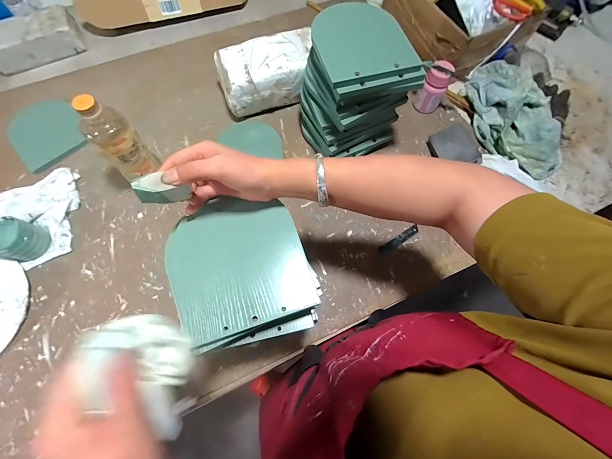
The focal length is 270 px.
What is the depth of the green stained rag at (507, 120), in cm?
60.4
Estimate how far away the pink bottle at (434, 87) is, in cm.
61.9
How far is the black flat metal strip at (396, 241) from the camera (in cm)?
53.2
